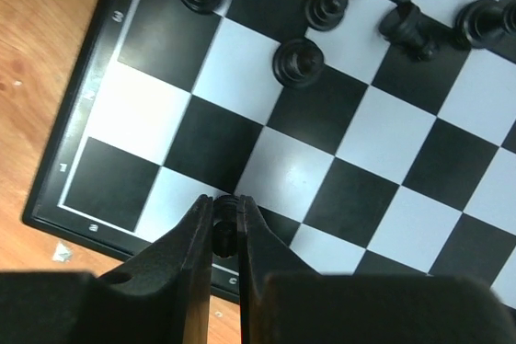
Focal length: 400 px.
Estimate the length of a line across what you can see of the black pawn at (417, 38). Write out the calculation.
Real size: about 2.4 cm
Opposite edges: (390, 11), (434, 55)
Size in pixels = sqrt((434 - 390)^2 + (55 - 11)^2) = 62 px
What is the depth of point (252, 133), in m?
0.160
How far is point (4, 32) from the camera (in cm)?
16.3
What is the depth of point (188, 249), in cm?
9.1
